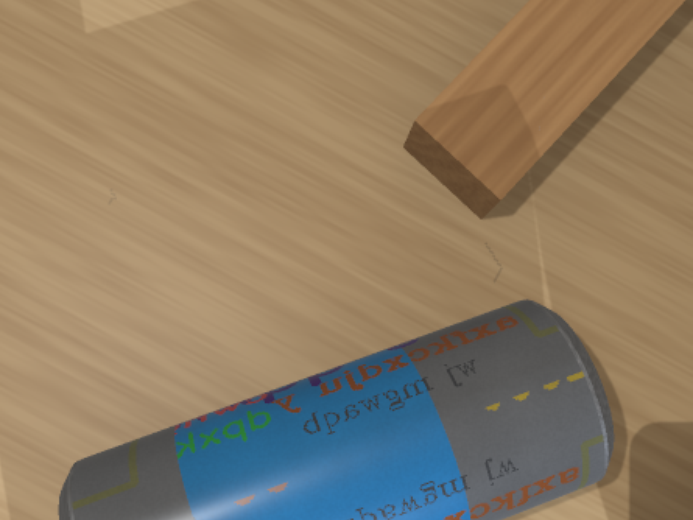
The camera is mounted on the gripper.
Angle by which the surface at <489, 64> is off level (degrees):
0 deg
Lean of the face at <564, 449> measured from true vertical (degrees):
64 deg
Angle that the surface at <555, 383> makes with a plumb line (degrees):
81 deg
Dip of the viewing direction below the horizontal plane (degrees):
78 deg
